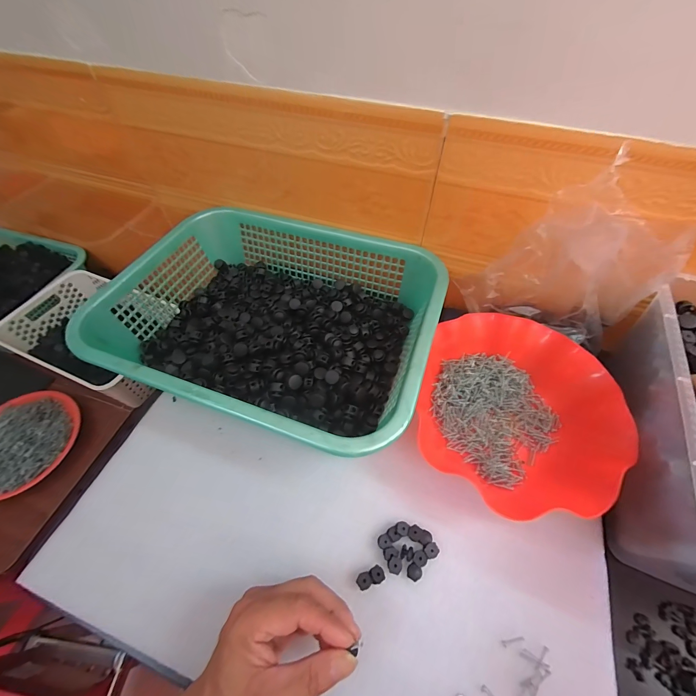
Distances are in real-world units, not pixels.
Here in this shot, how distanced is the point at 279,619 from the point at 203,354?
0.267 metres

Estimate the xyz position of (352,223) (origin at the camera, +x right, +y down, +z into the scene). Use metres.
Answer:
(0.006, -0.175, 0.448)

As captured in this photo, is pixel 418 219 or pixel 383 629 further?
pixel 418 219

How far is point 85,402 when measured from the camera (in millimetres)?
615

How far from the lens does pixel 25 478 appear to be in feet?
1.756

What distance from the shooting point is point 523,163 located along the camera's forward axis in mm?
321

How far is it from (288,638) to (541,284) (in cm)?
41.8

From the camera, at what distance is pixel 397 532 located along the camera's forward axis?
31.5 centimetres

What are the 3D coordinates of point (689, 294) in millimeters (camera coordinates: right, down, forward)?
(370, -58, 346)

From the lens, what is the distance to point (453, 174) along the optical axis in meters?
0.355

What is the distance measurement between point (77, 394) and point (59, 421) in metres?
0.053

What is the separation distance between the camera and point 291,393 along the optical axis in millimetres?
353

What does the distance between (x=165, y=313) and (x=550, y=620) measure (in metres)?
0.556

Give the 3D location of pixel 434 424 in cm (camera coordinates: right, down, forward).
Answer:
(10.2, 9.0, 37.3)

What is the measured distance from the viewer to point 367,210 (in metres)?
0.422

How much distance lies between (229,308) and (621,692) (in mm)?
555

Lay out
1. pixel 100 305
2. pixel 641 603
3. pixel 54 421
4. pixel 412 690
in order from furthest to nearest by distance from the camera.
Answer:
pixel 54 421, pixel 100 305, pixel 641 603, pixel 412 690

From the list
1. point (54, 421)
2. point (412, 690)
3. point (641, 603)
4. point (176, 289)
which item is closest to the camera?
point (412, 690)

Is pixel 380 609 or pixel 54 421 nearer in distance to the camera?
pixel 380 609

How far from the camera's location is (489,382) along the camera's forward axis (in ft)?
1.303

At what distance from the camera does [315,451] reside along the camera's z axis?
0.378m

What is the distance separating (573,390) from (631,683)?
0.835 ft

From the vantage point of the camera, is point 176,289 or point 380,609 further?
point 176,289
